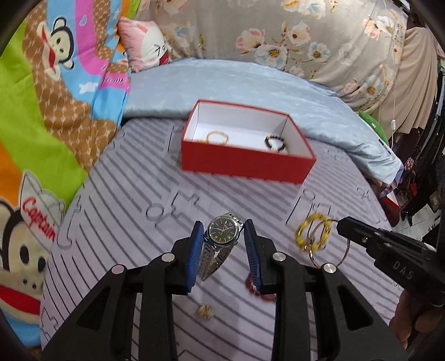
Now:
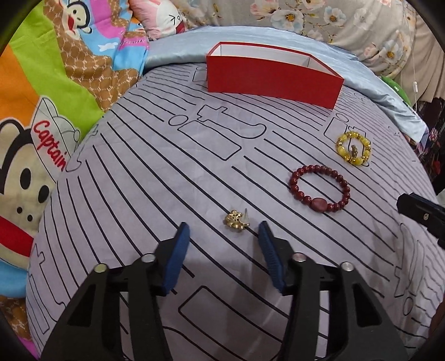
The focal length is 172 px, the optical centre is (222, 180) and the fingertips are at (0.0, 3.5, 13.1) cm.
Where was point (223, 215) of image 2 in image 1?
[195, 307]
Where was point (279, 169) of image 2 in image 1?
[240, 270]
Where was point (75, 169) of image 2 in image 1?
[67, 247]
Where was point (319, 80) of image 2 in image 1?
[291, 162]
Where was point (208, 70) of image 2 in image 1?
[182, 150]
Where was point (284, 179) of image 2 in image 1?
[243, 277]
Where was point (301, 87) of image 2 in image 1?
[272, 170]
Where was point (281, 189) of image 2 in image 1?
[239, 286]
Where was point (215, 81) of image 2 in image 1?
[189, 160]
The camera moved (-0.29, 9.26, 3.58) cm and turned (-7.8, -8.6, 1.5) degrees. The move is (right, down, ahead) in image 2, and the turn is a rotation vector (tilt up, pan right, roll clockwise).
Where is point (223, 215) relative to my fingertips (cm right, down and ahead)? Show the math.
Match in image 1: (195, 307)
Lens distortion: too large to triangulate
Depth by eye ≈ 13.5 cm
Right of the camera = (x − centre x) × depth ÷ focal length = (223 − 222) × 13.5 ÷ 172 = 0.1 cm
Down from the camera = (y − centre y) × depth ÷ focal length = (215 − 180) × 13.5 ÷ 172 = 2.7 cm
Offset = (right, down, depth) − fingertips = (0.1, 2.7, 13.5) − (0.0, 3.5, 13.1) = (0.1, -0.8, 0.4) cm
Between the fingers? maybe
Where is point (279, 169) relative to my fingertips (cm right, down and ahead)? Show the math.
Match in image 1: (240, 270)
Lens distortion: too large to triangulate
Depth by eye ≈ 16.2 cm
Right of the camera ≈ 5.6 cm
Down from the camera ≈ -1.1 cm
Offset = (right, down, depth) − fingertips = (5.6, -1.1, 16.2) − (0.0, 3.5, 13.1) = (5.6, -4.6, 3.1) cm
Between the fingers? no
